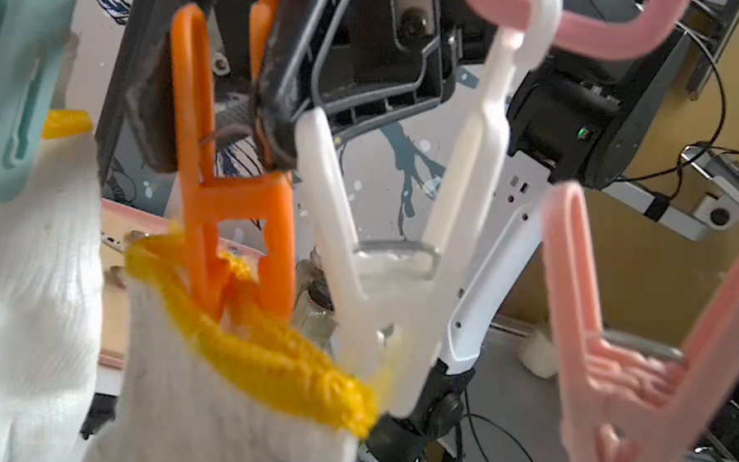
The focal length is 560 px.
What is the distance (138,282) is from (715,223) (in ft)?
2.955

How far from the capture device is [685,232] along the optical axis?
0.857 m

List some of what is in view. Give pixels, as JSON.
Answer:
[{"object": "knit glove", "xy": [214, 458]}, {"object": "orange clothespin", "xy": [214, 217]}]

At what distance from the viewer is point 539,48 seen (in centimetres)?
8.7

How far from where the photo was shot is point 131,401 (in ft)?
0.333

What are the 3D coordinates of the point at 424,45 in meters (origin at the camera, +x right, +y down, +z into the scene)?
(0.014, -0.044, 0.140)

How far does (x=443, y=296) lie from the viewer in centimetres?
10.0

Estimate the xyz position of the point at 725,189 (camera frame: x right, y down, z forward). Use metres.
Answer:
(0.398, -0.048, 0.671)

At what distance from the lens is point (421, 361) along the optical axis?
103 millimetres

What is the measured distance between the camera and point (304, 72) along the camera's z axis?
9.7 cm

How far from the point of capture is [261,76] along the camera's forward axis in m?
0.099

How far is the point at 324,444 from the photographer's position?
3.15 inches
